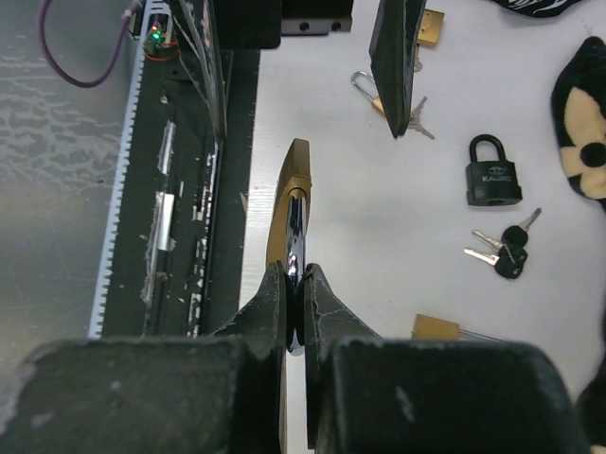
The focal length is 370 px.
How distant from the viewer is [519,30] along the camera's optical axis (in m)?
0.483

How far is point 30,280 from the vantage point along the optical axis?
440mm

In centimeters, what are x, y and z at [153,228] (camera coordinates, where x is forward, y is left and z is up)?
(44.6, 18.0, 0.0)

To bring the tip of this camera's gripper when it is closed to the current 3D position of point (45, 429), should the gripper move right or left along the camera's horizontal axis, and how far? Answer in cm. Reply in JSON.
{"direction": "left", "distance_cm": 1.9}

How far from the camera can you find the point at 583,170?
0.421 m

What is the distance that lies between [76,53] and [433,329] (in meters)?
0.585

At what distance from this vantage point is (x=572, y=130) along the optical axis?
1.411 ft

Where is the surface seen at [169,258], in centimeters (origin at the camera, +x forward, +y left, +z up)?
(44.1, 15.9, -3.6)

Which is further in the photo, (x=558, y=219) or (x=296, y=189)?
(x=558, y=219)

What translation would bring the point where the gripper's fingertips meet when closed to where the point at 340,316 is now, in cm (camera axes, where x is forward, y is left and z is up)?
(-5.9, -1.1, -0.5)

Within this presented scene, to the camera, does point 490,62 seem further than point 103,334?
Yes

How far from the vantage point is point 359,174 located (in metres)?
0.453

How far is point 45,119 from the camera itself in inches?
19.16

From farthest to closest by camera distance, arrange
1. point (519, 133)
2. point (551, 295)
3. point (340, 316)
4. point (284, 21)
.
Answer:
point (519, 133), point (551, 295), point (284, 21), point (340, 316)

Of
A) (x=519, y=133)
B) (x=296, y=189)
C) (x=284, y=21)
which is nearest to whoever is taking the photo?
(x=296, y=189)

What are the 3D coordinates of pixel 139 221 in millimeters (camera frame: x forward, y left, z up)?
(449, 199, 8)

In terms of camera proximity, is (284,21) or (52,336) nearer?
(284,21)

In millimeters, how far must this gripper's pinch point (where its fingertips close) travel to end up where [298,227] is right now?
17

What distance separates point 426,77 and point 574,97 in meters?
0.171

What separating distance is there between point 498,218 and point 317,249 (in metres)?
0.216

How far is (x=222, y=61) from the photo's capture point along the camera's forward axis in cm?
49.5

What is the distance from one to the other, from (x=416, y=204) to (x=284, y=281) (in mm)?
354

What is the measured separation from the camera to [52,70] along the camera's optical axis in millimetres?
504

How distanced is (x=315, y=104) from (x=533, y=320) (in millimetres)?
362

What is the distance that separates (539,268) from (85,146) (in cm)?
57.5

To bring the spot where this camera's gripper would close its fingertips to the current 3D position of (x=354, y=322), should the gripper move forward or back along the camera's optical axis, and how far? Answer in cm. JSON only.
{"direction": "back", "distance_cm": 6.3}

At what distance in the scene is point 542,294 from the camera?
41.2cm
